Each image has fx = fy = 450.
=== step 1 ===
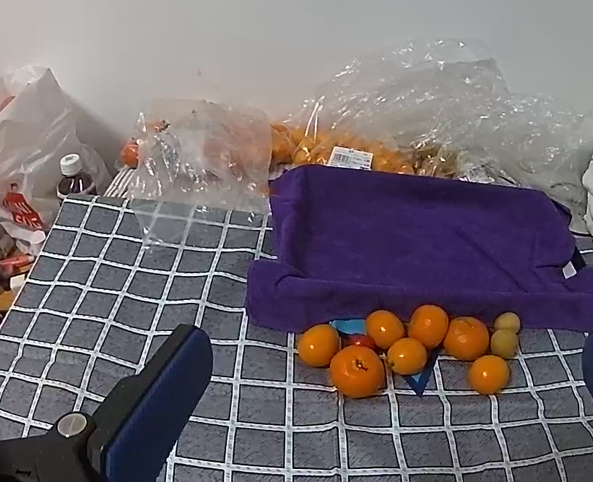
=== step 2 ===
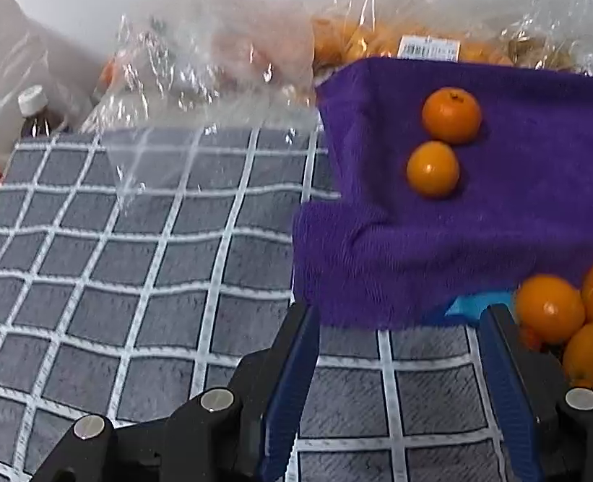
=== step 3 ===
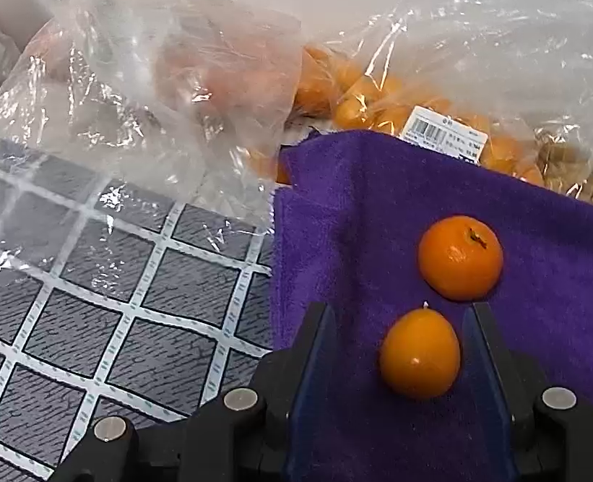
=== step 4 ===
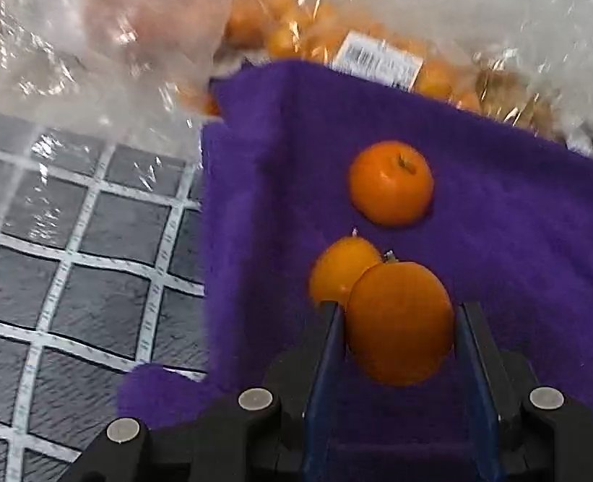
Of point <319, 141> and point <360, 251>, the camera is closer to point <360, 251>.
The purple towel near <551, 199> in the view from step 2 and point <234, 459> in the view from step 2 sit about 10.2 inches from each other.
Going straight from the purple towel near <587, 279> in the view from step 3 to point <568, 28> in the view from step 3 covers 8.3 inches.
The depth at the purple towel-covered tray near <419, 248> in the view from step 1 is 19.0 inches.
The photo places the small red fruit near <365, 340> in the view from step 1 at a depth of 14.5 inches.
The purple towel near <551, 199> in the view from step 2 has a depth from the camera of 9.9 inches.
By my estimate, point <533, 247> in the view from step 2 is 7.5 inches from the camera.
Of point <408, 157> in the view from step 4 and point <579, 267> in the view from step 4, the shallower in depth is point <408, 157> in the view from step 4.
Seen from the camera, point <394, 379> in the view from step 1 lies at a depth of 14.0 inches.
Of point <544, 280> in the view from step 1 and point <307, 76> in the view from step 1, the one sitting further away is point <307, 76> in the view from step 1.
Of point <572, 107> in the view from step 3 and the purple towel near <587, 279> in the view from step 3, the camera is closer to the purple towel near <587, 279> in the view from step 3.
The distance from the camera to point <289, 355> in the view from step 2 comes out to 3.8 inches.
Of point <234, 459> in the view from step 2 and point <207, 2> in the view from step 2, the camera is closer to point <234, 459> in the view from step 2.
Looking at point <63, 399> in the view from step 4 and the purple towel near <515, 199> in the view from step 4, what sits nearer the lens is point <63, 399> in the view from step 4.
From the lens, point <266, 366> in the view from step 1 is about 14.1 inches away.
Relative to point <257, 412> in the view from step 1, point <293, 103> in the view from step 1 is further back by 12.9 inches.
